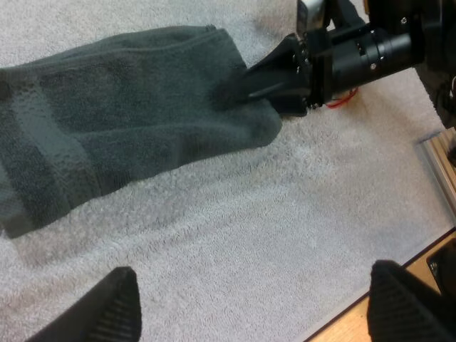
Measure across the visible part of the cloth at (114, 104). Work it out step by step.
True size ≈ 13.6 cm
Edge pixels: (92, 43), (142, 178)
Size in pixels = √((142 − 92)² + (178 − 43)²) = 144 px
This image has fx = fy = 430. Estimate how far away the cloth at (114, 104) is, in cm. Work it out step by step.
Depth = focal length × true size ÷ size in pixels = 430 × 13.6 ÷ 144 = 40.6 cm
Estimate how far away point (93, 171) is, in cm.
35.0
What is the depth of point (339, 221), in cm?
49.8
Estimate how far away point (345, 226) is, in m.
0.500
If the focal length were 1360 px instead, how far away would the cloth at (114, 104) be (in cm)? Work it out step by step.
Depth = focal length × true size ÷ size in pixels = 1360 × 13.6 ÷ 144 = 128.4 cm
